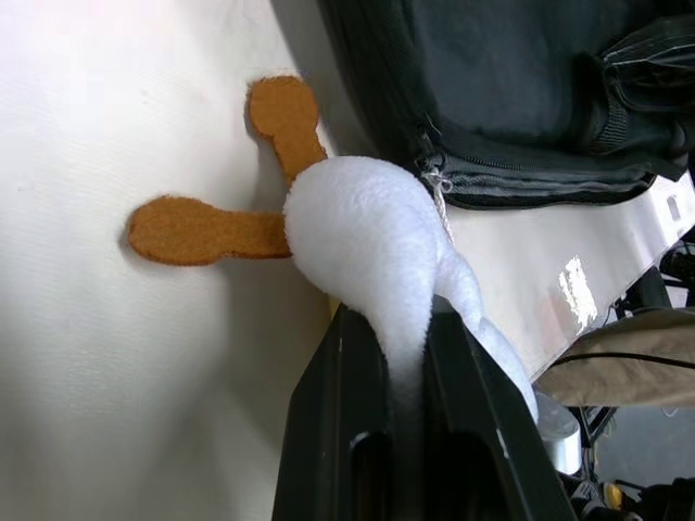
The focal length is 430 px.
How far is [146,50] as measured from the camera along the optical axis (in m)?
0.097

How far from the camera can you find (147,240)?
0.086 meters

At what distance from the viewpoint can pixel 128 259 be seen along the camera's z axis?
3.40 inches

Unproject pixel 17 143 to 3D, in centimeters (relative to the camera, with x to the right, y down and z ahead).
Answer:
(-6.2, -2.1, 7.9)

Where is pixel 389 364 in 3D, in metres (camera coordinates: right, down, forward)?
(0.006, 0.016, 0.066)

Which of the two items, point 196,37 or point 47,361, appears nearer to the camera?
point 47,361

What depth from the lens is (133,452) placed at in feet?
0.268

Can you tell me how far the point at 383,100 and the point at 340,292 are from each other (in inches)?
2.71

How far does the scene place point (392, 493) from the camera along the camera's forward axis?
0.063m

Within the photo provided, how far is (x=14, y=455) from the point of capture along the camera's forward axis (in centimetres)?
7.1

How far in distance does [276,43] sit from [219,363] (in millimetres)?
87

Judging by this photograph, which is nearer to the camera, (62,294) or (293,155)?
(62,294)

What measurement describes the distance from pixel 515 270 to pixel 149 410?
0.495ft

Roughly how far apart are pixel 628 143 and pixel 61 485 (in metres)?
0.255

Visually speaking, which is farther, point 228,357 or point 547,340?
point 547,340

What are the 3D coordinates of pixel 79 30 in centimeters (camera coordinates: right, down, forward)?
(-5.8, -4.8, 8.9)

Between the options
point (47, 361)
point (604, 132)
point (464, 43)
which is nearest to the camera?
point (47, 361)

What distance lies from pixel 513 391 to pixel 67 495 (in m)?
0.078

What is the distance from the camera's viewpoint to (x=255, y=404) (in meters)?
0.097

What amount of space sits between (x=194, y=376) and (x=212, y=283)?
20 millimetres

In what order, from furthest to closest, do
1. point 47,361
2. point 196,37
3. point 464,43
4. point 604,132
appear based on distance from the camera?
1. point 604,132
2. point 464,43
3. point 196,37
4. point 47,361

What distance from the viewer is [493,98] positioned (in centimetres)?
15.5

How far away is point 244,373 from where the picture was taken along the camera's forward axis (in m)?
0.096
